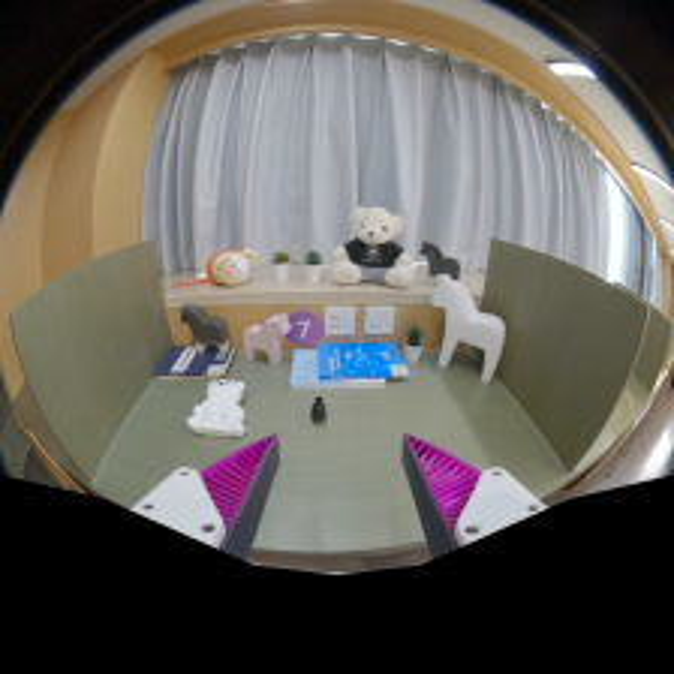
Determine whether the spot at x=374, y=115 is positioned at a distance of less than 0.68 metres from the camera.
Nope
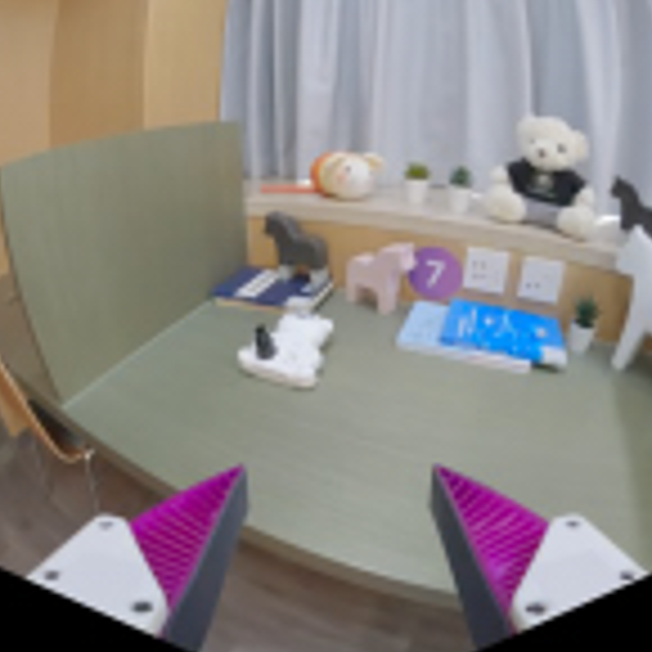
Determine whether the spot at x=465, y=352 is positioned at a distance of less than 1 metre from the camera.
Yep
